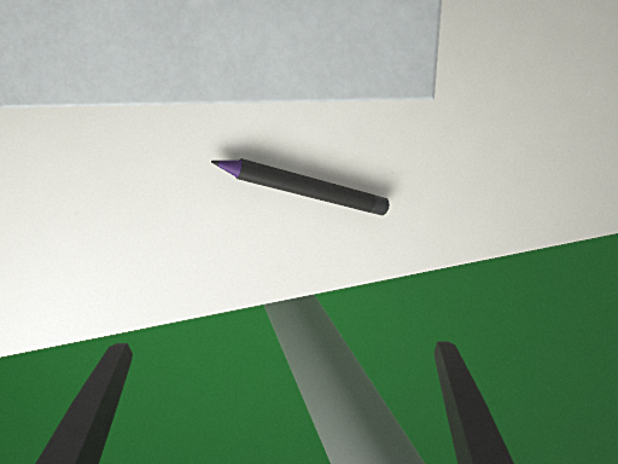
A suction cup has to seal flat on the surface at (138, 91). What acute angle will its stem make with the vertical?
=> 25°.
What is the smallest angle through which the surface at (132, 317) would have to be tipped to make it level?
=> 0°.
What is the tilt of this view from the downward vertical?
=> 28°.
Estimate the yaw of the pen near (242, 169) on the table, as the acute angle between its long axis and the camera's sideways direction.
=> 19°.
